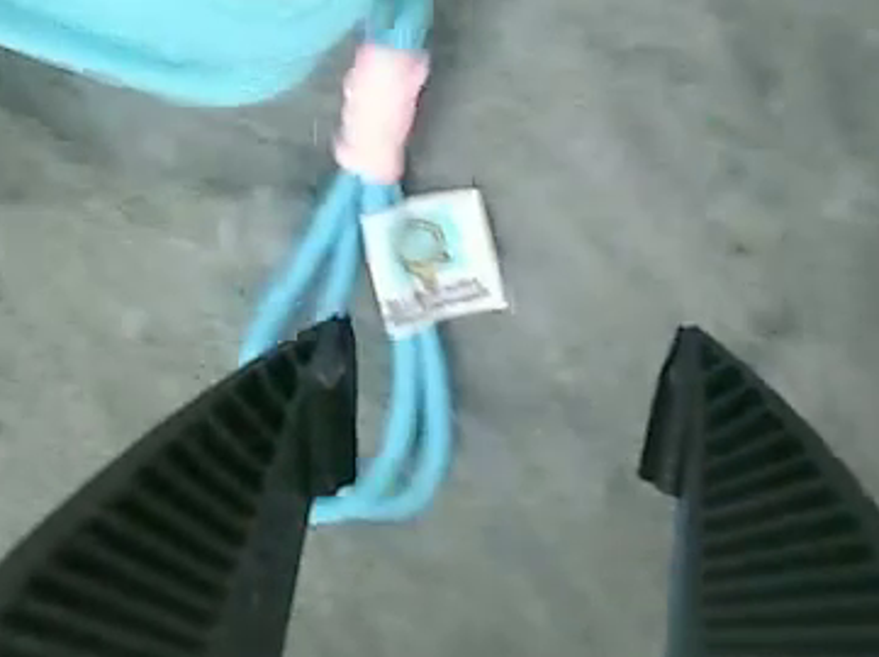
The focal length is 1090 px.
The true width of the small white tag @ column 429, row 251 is 0.029 m.
